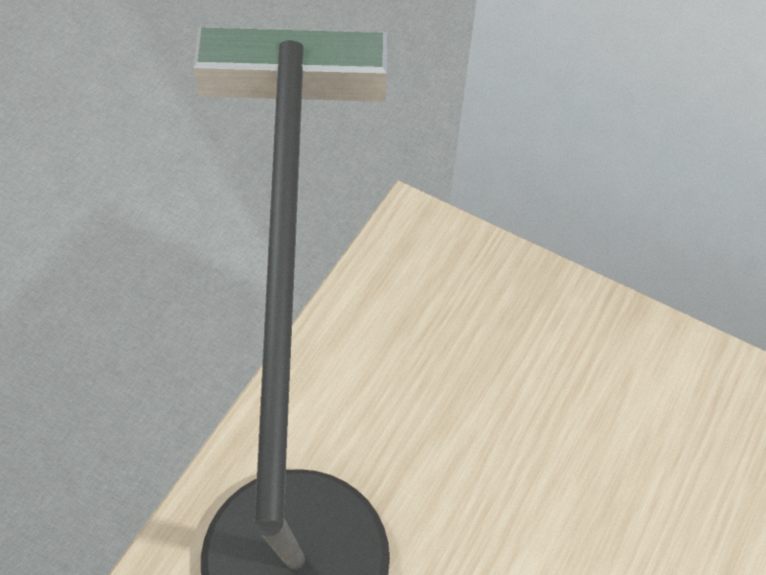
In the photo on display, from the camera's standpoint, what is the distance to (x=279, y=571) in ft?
2.10

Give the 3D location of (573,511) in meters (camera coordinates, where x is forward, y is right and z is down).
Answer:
(0.687, 0.120, 0.141)

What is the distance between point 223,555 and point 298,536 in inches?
1.79

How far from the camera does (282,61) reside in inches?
19.79

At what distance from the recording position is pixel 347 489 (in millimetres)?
671

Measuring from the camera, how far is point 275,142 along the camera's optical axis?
0.49 metres

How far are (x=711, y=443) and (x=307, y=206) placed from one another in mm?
1343

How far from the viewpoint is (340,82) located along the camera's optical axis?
514 mm

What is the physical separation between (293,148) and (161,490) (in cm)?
128.2

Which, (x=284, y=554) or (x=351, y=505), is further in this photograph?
(x=351, y=505)

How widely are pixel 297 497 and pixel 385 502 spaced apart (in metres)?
0.06

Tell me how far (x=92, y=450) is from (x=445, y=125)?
904 mm

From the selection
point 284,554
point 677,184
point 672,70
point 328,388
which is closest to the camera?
point 284,554

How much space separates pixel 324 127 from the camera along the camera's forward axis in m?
2.09

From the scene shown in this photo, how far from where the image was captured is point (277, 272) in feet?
1.54

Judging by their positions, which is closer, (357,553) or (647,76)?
(357,553)

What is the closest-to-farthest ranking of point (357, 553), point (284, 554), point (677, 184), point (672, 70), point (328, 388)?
1. point (284, 554)
2. point (357, 553)
3. point (328, 388)
4. point (672, 70)
5. point (677, 184)

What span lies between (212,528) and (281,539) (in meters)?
0.20

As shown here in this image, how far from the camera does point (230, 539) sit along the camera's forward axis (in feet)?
2.14

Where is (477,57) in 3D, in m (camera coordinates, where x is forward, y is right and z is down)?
(0.891, 0.077, -0.188)

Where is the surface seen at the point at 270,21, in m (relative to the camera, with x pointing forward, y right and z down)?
(2.247, -0.233, -0.549)

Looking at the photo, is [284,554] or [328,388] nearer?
[284,554]

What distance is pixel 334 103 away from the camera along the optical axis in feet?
6.98
